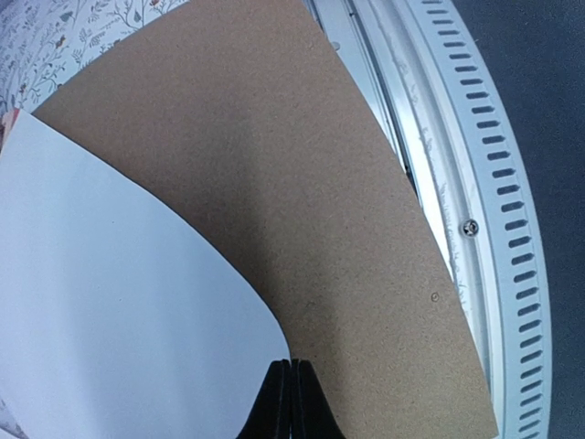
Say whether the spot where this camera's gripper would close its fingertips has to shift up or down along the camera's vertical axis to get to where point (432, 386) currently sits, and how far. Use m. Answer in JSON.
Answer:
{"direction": "down", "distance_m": 0.048}

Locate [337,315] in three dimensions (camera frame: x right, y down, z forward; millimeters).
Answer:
(27, 56, 166)

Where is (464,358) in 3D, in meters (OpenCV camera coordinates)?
(0.102, 0.083, 0.148)

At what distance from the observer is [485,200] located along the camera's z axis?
16.4 centimetres

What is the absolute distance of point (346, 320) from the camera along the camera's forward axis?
0.540 feet

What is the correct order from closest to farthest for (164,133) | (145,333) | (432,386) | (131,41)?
(432,386) → (145,333) → (164,133) → (131,41)

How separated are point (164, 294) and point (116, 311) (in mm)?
46

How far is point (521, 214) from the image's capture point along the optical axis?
0.520ft

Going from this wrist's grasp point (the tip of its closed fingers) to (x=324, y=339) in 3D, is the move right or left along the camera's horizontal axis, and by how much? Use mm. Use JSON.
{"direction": "right", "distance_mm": 19}

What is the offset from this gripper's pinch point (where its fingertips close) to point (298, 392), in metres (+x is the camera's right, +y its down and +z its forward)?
(0.002, -0.005, -0.021)

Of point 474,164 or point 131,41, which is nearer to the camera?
point 474,164

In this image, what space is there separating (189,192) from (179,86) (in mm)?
83

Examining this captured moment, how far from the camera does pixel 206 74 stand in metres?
0.204

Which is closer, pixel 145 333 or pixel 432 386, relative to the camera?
pixel 432 386

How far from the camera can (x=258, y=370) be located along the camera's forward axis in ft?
0.519

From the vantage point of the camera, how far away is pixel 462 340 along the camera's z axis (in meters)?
0.151

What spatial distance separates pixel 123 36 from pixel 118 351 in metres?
0.275

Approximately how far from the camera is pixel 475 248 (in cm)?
16.1

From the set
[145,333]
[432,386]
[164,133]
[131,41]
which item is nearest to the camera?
[432,386]

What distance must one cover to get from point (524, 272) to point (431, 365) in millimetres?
82

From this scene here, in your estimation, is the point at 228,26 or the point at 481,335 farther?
the point at 228,26

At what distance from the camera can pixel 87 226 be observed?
0.196m

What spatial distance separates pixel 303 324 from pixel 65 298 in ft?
0.611

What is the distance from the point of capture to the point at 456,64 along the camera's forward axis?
6.99 inches

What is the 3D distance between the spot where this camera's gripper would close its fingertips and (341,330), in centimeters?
7.7

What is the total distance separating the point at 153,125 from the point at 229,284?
12.8cm

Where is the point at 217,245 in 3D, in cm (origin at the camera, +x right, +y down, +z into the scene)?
(-4.4, 1.8, 18.4)
